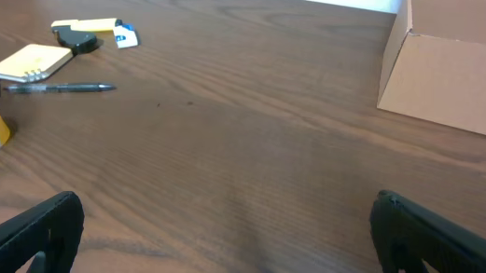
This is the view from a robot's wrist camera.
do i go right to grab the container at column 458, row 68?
yep
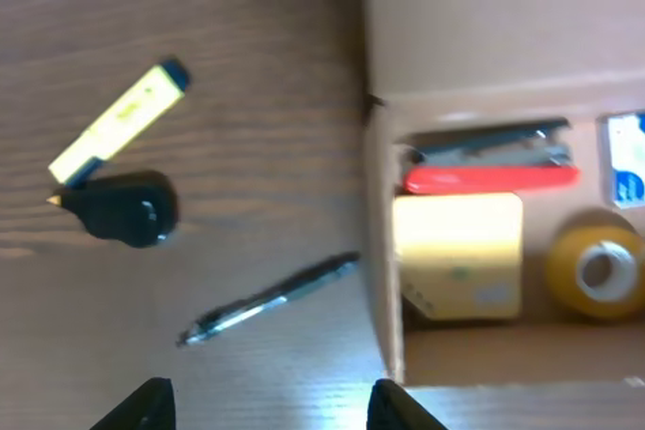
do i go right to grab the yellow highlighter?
nope
